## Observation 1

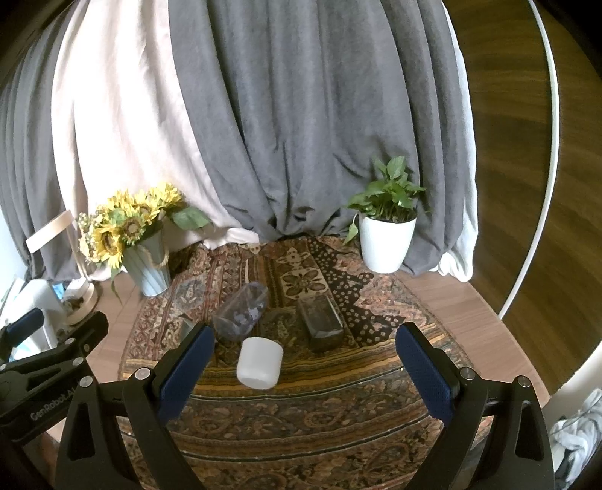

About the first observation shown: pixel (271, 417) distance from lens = 11.0 inches
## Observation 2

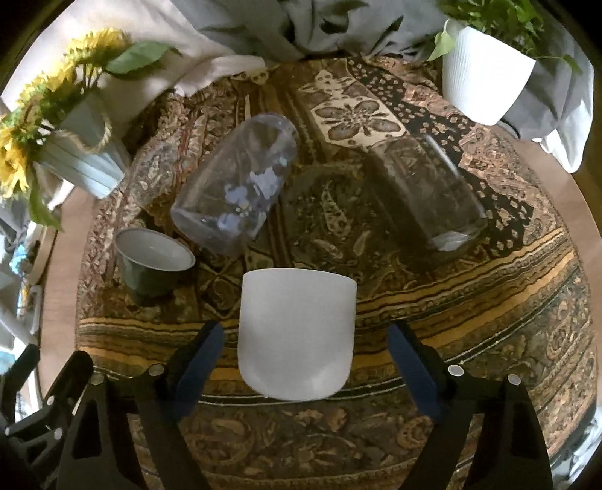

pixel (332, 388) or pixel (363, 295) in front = Pixel (332, 388)
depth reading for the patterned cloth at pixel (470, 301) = 5.8 inches
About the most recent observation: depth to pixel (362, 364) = 5.7 inches
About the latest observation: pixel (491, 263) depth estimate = 6.1 inches
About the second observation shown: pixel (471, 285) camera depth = 6.0 inches
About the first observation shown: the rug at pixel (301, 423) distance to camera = 10.6 inches
